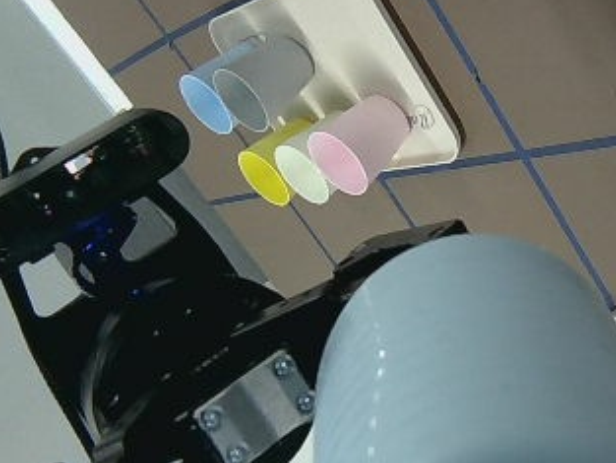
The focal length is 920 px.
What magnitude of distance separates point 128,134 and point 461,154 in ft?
2.06

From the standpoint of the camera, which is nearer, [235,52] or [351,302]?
[351,302]

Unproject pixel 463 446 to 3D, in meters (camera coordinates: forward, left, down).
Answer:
(0.117, -0.020, 0.028)

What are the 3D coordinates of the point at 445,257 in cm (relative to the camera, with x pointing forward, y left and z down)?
(17.0, -2.6, 0.5)

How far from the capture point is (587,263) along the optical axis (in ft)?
2.87

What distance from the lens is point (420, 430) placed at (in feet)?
0.41

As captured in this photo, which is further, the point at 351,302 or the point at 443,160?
the point at 443,160

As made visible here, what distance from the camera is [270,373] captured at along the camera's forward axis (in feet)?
0.83

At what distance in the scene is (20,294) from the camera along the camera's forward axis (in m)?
0.34

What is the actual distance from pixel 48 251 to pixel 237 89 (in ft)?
2.26

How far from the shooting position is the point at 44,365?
331mm

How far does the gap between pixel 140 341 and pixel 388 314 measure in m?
0.16

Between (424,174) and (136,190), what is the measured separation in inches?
26.91

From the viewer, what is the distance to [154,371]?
11.62 inches

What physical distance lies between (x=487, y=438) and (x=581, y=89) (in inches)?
25.89

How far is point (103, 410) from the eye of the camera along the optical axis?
294 mm

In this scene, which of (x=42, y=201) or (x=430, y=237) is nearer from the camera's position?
(x=430, y=237)

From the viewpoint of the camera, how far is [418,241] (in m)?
0.27

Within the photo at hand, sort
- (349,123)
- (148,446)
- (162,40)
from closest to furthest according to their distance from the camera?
(148,446) < (349,123) < (162,40)

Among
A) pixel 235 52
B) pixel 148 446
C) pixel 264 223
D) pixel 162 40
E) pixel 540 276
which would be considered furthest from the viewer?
pixel 264 223

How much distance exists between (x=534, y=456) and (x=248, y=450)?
5.76 inches

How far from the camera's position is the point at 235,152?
1.27 metres

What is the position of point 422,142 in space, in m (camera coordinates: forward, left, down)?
(0.935, -0.117, -0.091)
